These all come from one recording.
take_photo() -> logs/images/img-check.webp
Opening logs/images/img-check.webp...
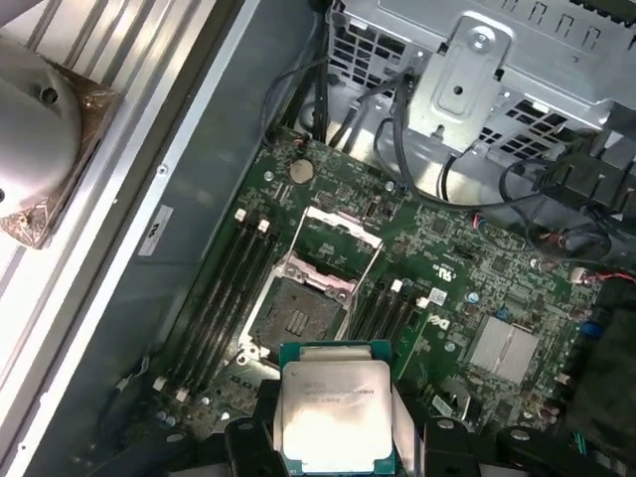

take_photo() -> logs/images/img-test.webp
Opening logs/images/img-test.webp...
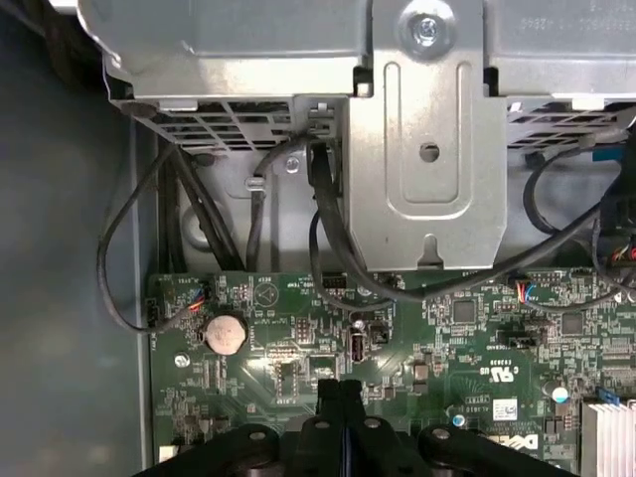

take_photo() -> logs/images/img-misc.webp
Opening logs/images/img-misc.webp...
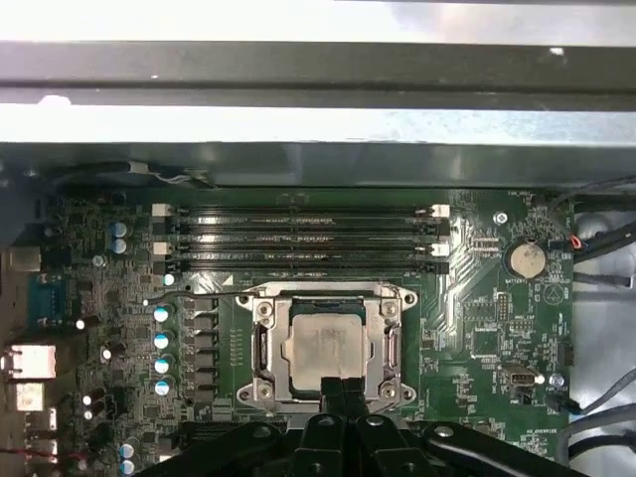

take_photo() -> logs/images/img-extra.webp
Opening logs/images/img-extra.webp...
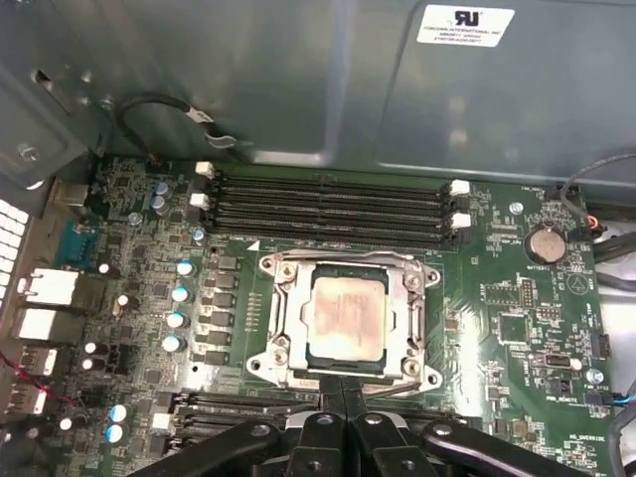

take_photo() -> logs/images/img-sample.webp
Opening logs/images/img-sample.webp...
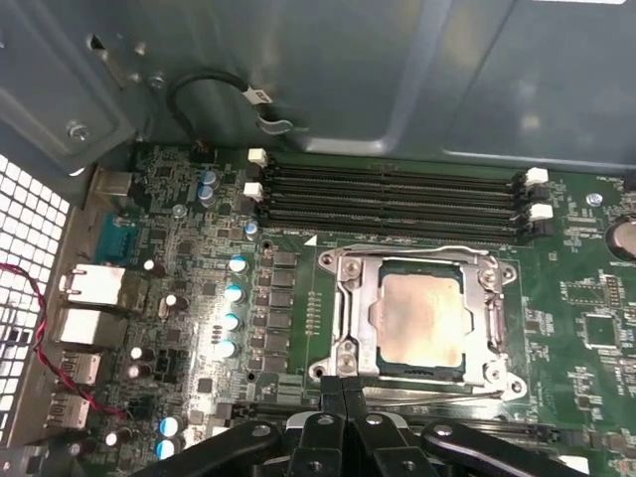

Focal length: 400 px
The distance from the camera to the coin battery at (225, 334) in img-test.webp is 19.6 centimeters.
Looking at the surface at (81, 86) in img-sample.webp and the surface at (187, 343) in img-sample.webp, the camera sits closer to the surface at (81, 86) in img-sample.webp.
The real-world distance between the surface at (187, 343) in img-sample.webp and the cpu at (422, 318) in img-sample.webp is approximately 11.5 centimeters.
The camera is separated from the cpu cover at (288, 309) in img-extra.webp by 21.3 centimeters.
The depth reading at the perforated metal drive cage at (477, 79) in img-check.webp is 25.0 centimeters.
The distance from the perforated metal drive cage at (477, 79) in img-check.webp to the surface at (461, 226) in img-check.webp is 12.0 centimeters.
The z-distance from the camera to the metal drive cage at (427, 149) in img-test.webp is 11.9 centimeters.
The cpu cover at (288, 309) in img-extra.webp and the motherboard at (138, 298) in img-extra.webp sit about 8.5 centimeters from each other.
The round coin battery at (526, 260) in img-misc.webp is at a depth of 22.0 centimeters.
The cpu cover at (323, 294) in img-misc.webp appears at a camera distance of 22.1 centimeters.
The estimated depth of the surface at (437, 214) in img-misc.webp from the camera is 20.7 centimeters.
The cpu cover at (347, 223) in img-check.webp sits 27.8 centimeters from the camera.
